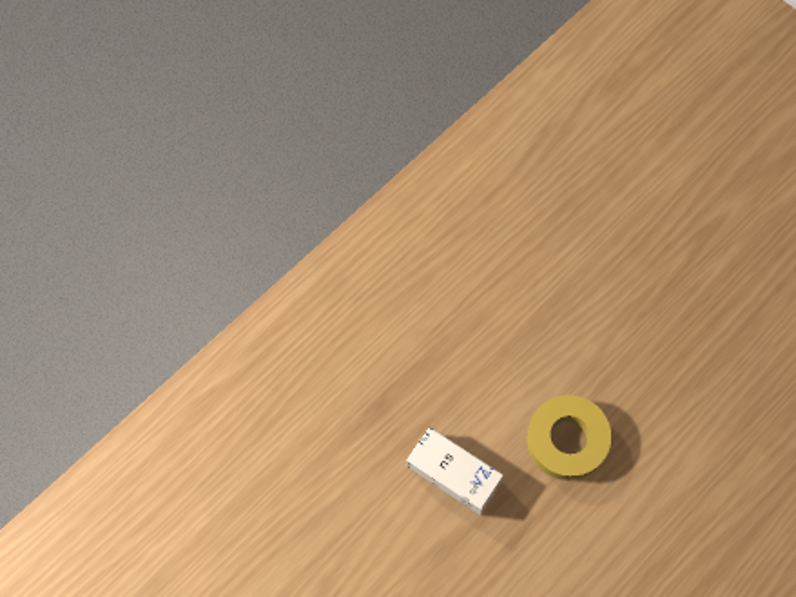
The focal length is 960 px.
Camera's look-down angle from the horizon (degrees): 68 degrees
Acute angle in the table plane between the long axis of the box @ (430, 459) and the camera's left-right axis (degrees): 35 degrees
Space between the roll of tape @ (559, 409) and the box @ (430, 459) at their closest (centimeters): 3.1 cm
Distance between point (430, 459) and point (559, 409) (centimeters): 11.4 cm
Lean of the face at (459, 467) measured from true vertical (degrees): 90 degrees
